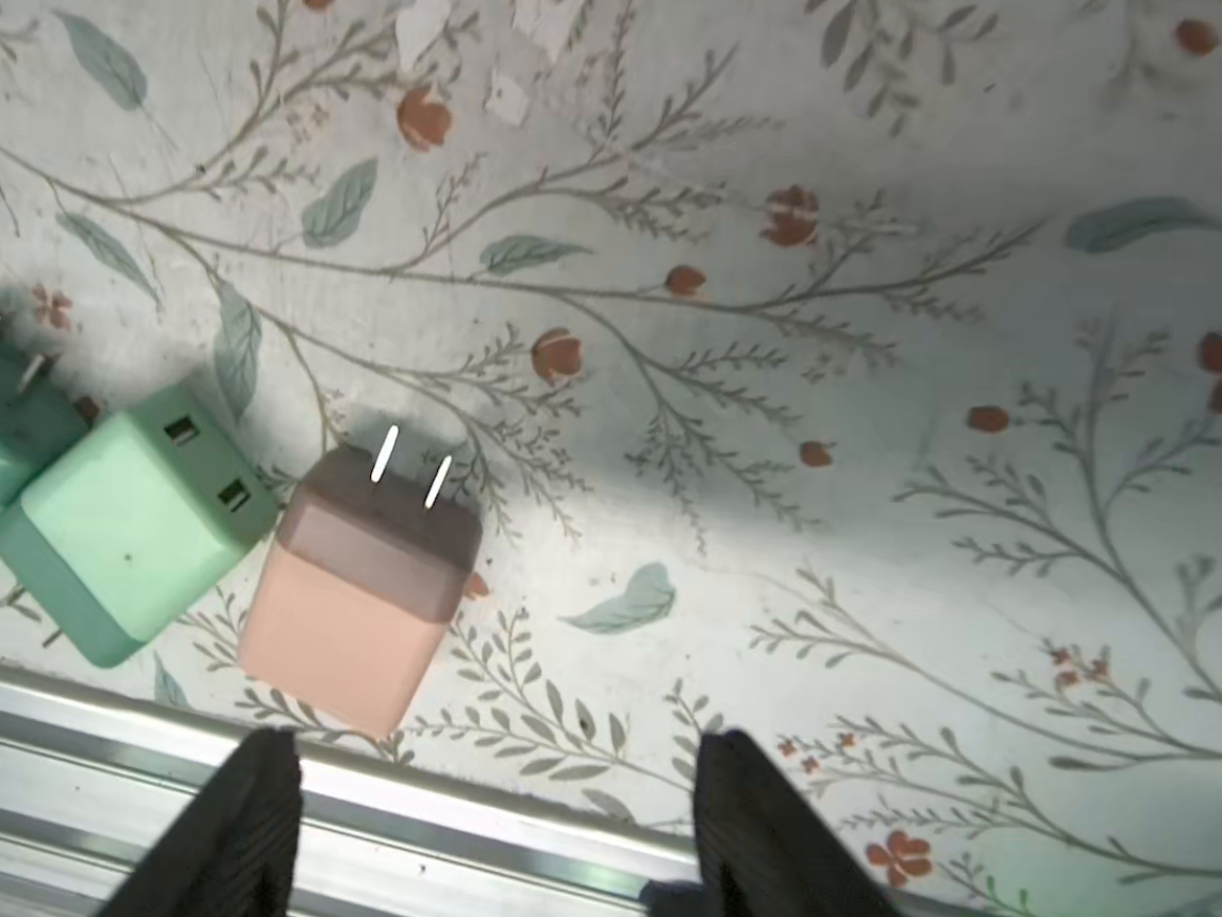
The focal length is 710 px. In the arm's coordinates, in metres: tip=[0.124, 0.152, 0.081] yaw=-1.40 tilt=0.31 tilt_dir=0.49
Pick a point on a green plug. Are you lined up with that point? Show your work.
Green plug: at (147, 514)
Where the gripper would land: (544, 534)
Offset right in the image ≈ -0.083 m
Offset up in the image ≈ 0.012 m
Image right, in the arm's axes = (cos(yaw), sin(yaw)) = (cos(-1.40), sin(-1.40)) = (0.170, -0.985)
Image up, in the arm's axes = (-sin(yaw), cos(yaw)) = (0.985, 0.170)
Move = offset right * image right + offset up * image up = -0.083 * (0.170, -0.985) + 0.012 * (0.985, 0.170) = (-0.002, 0.084) m
Goal = tip + move = (0.124, 0.152) + (-0.002, 0.084) = (0.122, 0.236) m
Length of the move = sqrt((-0.002)^2 + 0.084^2) = 0.084 m
Lined up (within 0.02 m)? 0.084 >= 0.02, so no
